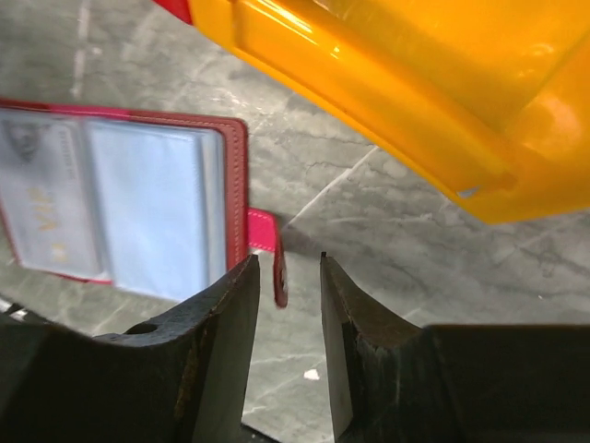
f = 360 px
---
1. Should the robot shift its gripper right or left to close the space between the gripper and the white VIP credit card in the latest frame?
left
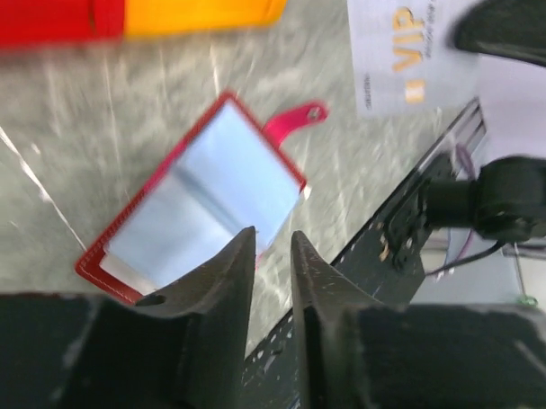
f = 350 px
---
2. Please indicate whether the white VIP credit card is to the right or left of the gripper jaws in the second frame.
right
